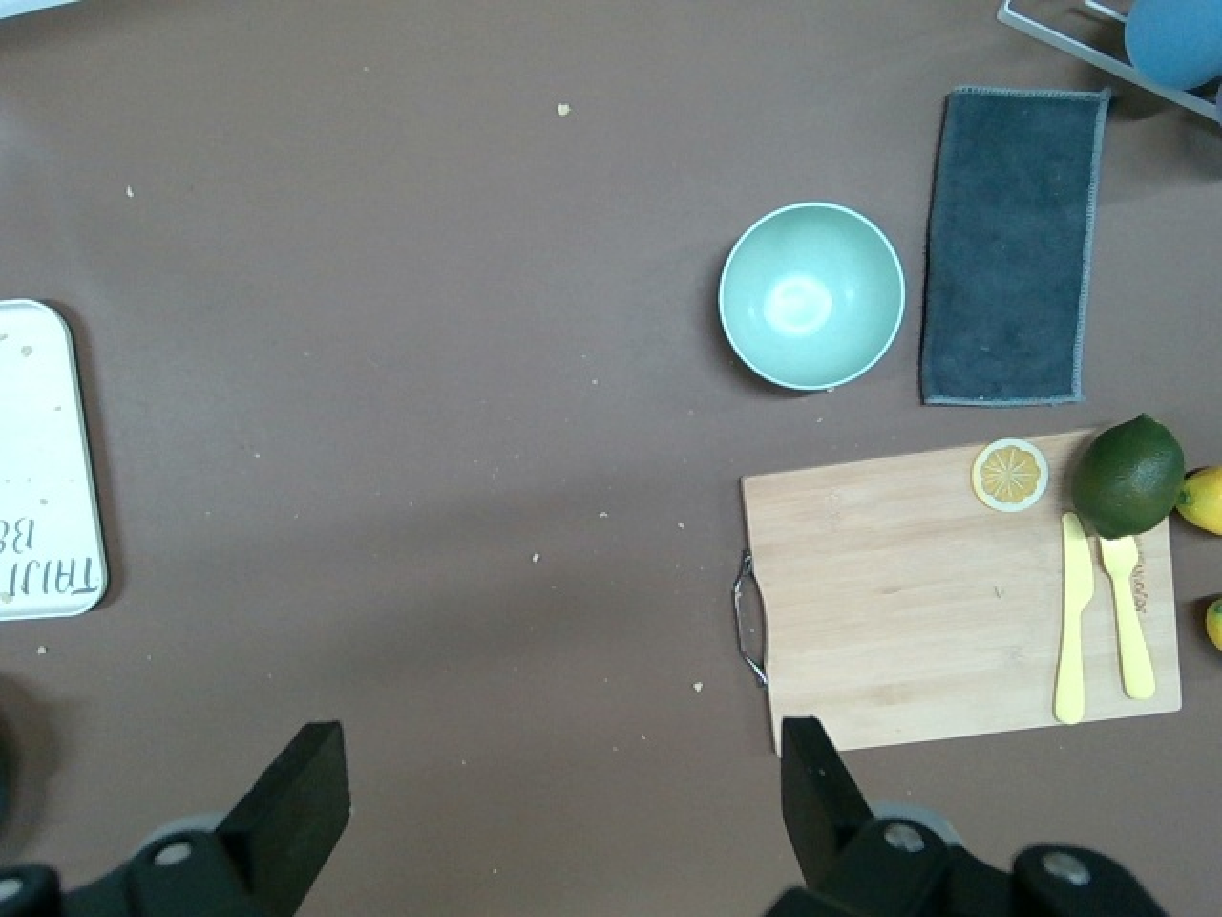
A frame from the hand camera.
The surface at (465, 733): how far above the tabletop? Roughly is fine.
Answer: 0 mm
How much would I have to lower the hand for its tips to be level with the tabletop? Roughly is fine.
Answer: 437 mm
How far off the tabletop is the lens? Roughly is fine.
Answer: 594 mm
